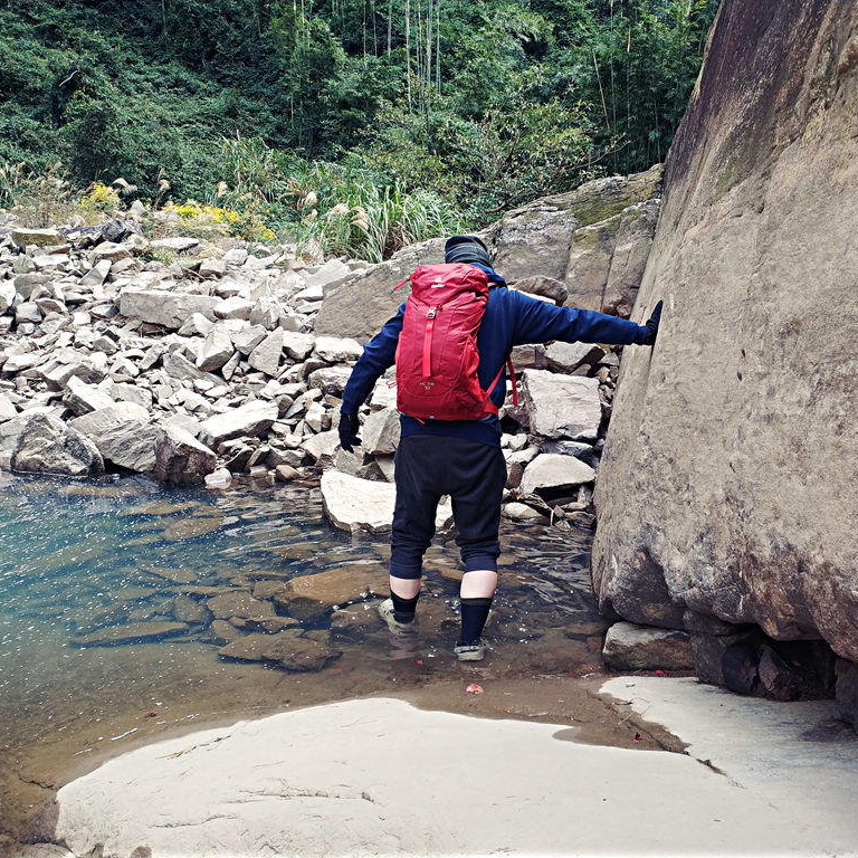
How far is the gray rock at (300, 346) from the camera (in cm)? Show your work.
Edge pixels: (282, 346), (314, 346)
Physical span ~ 31.7 cm
Apparent span = 314 - 282 = 32 px
Focal length ~ 780 px
Depth = focal length * physical span / apparent span = 780 * 31.7 / 32 = 772.7 cm
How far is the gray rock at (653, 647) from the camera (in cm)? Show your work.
Edge pixels: (603, 646), (691, 649)
Physical span ~ 33.2 cm
Apparent span = sqrt((691 - 603)**2 + (649 - 646)**2) = 88 px
Depth = focal length * physical span / apparent span = 780 * 33.2 / 88 = 294.3 cm
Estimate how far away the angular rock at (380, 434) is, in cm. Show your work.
Edge pixels: (385, 408), (385, 455)
Physical span ~ 33.7 cm
Apparent span = 455 - 408 = 47 px
Depth = focal length * physical span / apparent span = 780 * 33.7 / 47 = 559.3 cm
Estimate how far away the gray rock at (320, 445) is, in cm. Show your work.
Edge pixels: (304, 451), (339, 440)
Physical span ~ 29.3 cm
Apparent span = sqrt((339 - 304)**2 + (451 - 440)**2) = 37 px
Depth = focal length * physical span / apparent span = 780 * 29.3 / 37 = 617.7 cm
